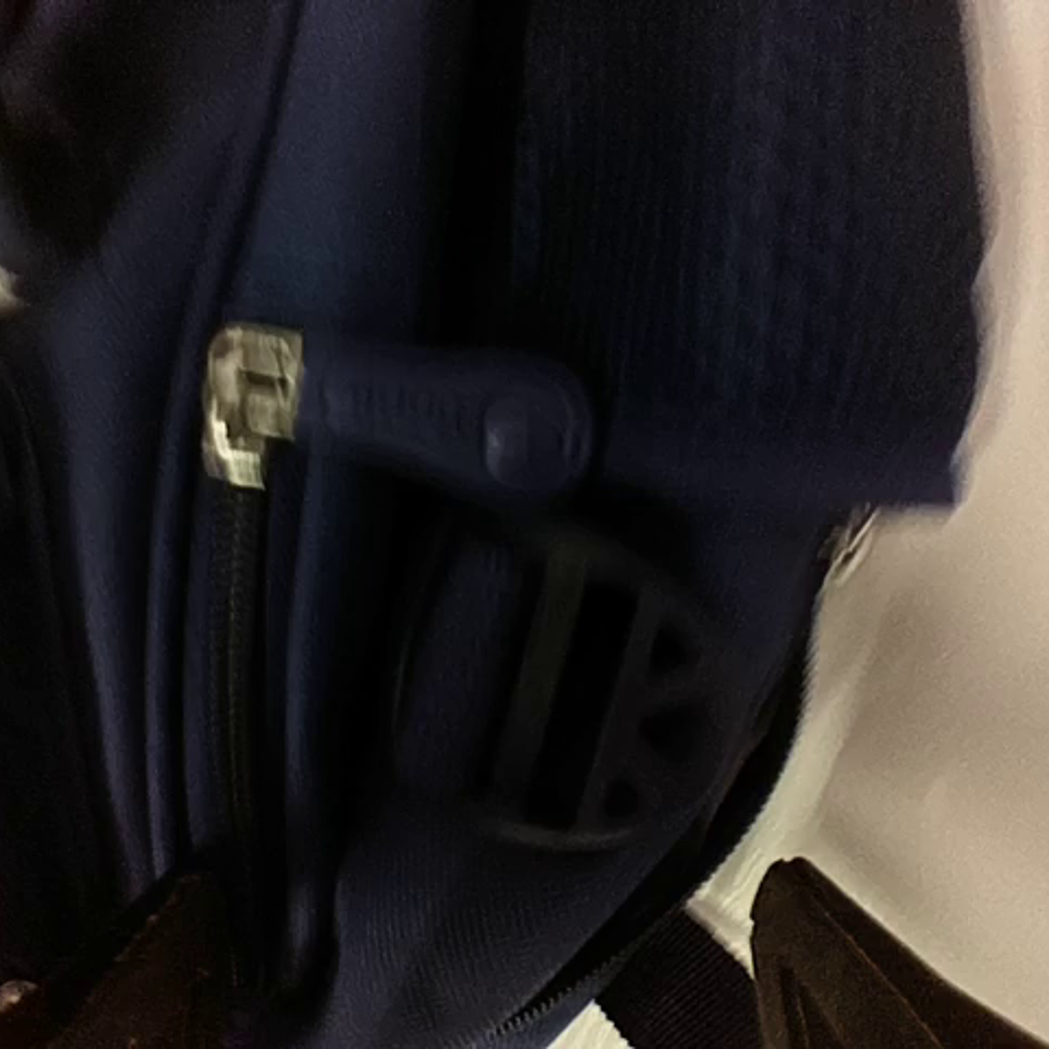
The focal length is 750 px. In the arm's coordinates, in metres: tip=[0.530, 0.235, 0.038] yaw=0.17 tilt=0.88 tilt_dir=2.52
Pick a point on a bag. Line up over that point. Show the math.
Bag: pixel (405, 405)
Where the gripper would land: (514, 902)
Error right in the image ≈ 0.017 m, after correcting for the viewing angle (in raw pixels, the point is left of the landing spot)
Error up in the image ≈ 0.057 m
Image right, in the arm's axes = (cos(yaw), sin(yaw)) = (cos(0.17), sin(0.17)) = (0.986, 0.169)
Image up, in the arm's axes = (-sin(yaw), cos(yaw)) = (-0.169, 0.986)
Move = error right × image right + error up × image up = 0.017 × (0.986, 0.169) + 0.057 × (-0.169, 0.986) = (0.007, 0.059) m
Goal = tip + move = (0.530, 0.235) + (0.007, 0.059) = (0.537, 0.294) m
Distance to move = √(0.007² + 0.059²) = 0.059 m
Lined up before the move (within 0.02 m)? 0.059 ≥ 0.02, so no
